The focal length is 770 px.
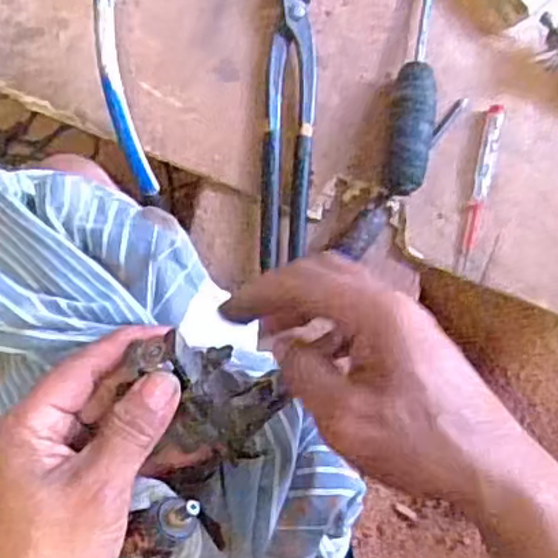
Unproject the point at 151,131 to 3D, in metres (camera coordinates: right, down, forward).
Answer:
(-0.096, -0.106, 0.595)

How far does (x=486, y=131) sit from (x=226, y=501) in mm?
386

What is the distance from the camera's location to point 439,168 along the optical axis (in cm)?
64.9

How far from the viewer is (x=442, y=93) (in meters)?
0.677

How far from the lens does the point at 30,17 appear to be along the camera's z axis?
0.585 metres

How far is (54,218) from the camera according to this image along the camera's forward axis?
48.4 centimetres

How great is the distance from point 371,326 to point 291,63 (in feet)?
1.067

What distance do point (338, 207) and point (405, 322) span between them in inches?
11.78

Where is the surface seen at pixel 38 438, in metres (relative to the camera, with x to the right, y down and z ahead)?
(-0.108, 0.072, 0.336)

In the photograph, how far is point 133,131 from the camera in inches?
22.85

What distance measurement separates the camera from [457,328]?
2.544ft

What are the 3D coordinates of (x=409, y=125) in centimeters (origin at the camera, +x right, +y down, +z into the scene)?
(9.7, -11.1, 60.9)

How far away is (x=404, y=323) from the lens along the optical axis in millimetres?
339

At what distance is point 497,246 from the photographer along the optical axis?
2.177 ft

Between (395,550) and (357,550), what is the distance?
0.130 feet

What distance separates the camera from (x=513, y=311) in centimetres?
78.0

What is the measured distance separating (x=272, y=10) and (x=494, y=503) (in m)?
0.437

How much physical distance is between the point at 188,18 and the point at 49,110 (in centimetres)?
12.5
